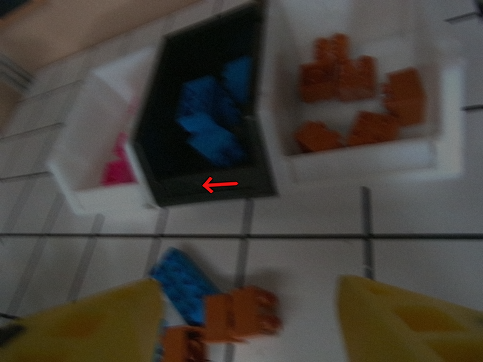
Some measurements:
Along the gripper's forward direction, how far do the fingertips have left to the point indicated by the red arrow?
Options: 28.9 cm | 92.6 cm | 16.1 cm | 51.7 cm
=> 16.1 cm
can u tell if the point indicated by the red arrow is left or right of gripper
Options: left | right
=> left
